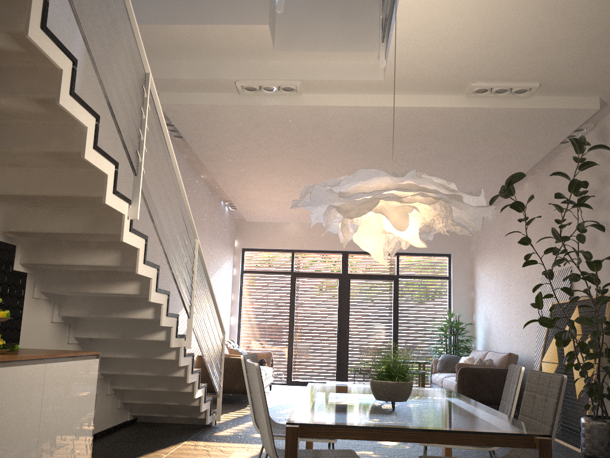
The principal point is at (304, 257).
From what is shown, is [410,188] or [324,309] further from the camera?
[324,309]

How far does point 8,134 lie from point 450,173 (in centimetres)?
600

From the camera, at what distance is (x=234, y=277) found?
11.5 m

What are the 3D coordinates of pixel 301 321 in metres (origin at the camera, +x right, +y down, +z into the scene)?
(-0.07, 1.36, 11.43)

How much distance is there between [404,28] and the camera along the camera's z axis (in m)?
4.29

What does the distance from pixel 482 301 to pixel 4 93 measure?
9459 millimetres

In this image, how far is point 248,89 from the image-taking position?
543 centimetres

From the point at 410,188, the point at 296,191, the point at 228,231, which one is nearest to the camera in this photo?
the point at 410,188

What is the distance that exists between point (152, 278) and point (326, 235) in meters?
7.83

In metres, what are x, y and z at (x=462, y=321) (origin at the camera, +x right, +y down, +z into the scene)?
(3.31, 1.33, 11.07)

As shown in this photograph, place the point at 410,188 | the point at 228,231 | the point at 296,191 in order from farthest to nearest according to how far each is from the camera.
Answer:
the point at 228,231
the point at 296,191
the point at 410,188

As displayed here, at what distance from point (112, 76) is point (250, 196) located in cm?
626

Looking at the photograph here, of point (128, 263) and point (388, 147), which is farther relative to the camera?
point (388, 147)

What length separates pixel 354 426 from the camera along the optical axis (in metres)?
2.01

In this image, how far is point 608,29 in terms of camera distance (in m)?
4.20

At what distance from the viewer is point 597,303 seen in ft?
15.6

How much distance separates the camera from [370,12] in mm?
5084

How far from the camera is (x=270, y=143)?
663 cm

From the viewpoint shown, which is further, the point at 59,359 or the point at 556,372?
the point at 556,372

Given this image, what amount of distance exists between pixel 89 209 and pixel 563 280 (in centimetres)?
430

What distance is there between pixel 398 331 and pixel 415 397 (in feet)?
27.1

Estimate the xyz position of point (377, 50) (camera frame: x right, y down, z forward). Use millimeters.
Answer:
(689, -1969, 5022)

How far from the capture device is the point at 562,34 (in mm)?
4288
